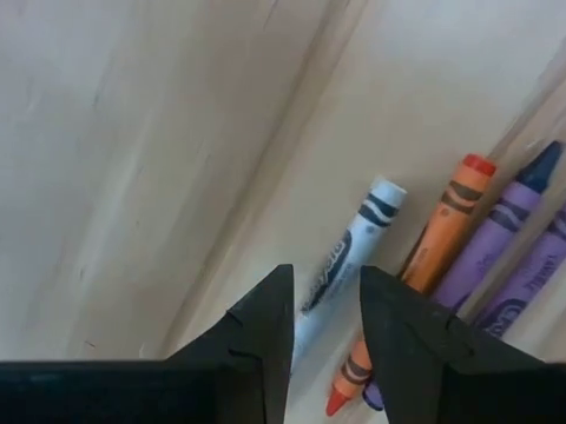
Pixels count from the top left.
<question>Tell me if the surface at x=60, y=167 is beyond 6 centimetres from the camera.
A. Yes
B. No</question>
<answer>A. Yes</answer>
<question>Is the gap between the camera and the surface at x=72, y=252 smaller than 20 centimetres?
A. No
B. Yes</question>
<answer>B. Yes</answer>
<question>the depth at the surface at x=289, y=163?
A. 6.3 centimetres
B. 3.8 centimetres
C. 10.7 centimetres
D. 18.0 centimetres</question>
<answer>C. 10.7 centimetres</answer>
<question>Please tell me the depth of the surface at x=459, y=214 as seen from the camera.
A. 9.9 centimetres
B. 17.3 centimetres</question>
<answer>A. 9.9 centimetres</answer>
